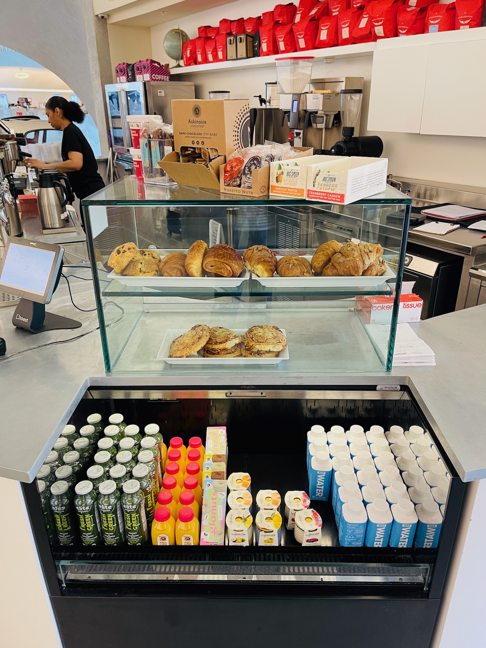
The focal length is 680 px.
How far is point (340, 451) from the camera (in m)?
2.136
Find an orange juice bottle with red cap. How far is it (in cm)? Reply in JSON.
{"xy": [187, 527], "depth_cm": 192.7}
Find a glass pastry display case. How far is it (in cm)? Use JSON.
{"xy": [243, 280], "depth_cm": 203.4}
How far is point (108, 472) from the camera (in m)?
1.981
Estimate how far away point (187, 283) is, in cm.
201.9
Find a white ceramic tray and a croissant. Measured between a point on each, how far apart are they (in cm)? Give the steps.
White ceramic tray: pixel (324, 280), depth: about 200.7 cm
Croissant: pixel (352, 260), depth: about 198.4 cm
Offset across the image: about 9.9 cm
Depth offset = 200.7 - 198.4 = 2.3 cm
Straight-line distance = sqrt(offset across the image^2 + depth offset^2) = sqrt(9.9^2 + 2.3^2) = 10.2 cm
